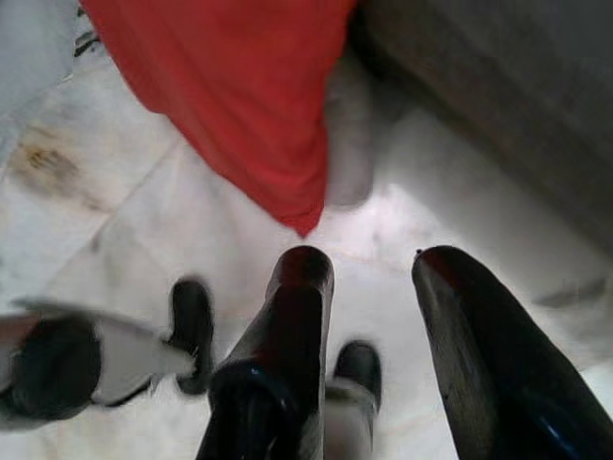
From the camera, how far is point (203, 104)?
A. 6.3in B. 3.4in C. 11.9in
C
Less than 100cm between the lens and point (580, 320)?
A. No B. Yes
B
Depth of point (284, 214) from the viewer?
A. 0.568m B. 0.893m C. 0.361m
A
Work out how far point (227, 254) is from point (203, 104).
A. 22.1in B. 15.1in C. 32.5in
B
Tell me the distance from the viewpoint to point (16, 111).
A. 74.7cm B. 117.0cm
A
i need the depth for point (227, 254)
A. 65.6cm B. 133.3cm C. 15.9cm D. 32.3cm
A
